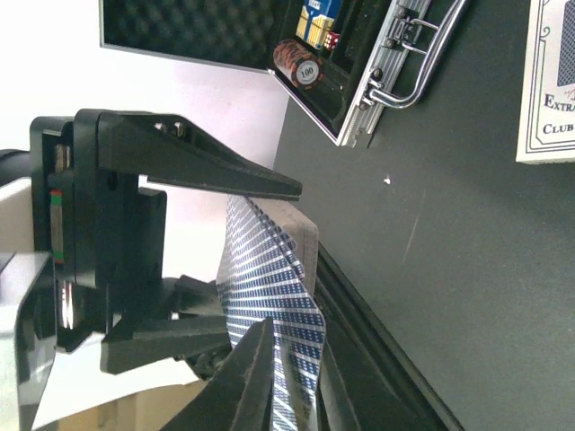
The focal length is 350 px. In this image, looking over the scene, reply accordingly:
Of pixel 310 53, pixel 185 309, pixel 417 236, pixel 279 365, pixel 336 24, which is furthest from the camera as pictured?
pixel 310 53

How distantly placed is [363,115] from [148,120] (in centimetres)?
21.4

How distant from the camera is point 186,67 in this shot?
49.3 cm

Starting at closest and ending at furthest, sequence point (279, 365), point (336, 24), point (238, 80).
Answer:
point (279, 365), point (336, 24), point (238, 80)

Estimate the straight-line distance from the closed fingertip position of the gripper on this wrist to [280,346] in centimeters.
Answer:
0.8

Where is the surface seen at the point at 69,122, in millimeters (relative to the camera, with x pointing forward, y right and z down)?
(129, -79, -35)

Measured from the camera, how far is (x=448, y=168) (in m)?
0.25

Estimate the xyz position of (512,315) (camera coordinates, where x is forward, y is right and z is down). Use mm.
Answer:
(205, 135, 58)

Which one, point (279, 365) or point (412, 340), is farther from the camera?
point (412, 340)

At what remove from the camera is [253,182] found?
0.464 ft

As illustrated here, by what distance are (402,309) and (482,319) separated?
7.3 cm

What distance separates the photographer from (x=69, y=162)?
0.435 feet

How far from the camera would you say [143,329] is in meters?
0.15

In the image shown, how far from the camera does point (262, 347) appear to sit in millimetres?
74

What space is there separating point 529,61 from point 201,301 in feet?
0.71

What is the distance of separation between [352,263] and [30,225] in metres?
0.28

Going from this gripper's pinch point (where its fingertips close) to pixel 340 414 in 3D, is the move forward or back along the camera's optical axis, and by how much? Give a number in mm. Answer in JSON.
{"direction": "back", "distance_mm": 36}

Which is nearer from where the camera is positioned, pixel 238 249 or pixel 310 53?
pixel 238 249

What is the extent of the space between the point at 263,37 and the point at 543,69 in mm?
350

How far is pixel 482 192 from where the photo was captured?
0.738ft

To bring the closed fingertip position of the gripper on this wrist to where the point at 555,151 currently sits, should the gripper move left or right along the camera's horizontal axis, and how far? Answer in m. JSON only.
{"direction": "right", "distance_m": 0.130}

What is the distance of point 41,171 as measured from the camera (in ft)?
0.42

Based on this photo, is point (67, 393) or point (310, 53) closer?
point (67, 393)

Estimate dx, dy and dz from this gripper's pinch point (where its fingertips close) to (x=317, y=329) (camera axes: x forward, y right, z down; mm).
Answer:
(-11, 5, -6)

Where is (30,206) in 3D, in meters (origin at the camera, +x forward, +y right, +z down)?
(0.132, -0.096, -0.004)

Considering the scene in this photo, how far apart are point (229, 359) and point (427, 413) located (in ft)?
0.85

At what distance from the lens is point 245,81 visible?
53.0 centimetres
